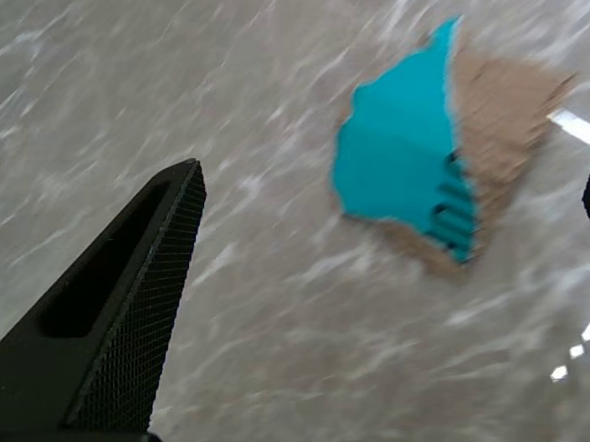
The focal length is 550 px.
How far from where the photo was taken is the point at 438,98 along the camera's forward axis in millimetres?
242

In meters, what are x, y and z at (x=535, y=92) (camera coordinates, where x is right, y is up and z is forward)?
(0.106, 0.057, 0.228)

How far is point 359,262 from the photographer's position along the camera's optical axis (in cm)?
23.0

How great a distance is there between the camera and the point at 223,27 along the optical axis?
319 millimetres

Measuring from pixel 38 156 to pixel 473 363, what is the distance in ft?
0.885

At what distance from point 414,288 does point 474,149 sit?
0.217 feet

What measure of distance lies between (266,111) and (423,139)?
0.087 m

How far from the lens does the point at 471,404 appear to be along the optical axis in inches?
7.59

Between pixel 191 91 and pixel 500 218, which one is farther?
pixel 191 91

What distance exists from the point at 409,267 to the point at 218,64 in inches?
6.47

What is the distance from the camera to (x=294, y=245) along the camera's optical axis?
24.5cm

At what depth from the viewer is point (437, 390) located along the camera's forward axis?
0.199m

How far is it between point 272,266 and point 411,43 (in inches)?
5.10

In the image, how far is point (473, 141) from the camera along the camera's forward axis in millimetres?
229

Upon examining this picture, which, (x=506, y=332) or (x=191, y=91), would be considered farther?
(x=191, y=91)

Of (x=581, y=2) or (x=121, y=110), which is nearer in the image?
(x=581, y=2)

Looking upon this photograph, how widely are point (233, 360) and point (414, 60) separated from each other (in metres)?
0.161

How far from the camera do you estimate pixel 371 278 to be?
0.740ft

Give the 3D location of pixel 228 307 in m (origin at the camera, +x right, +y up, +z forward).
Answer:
(-0.029, -0.038, 0.246)

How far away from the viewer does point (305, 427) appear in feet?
0.700

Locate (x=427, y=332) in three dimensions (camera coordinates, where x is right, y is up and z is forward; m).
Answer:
(0.052, -0.043, 0.208)
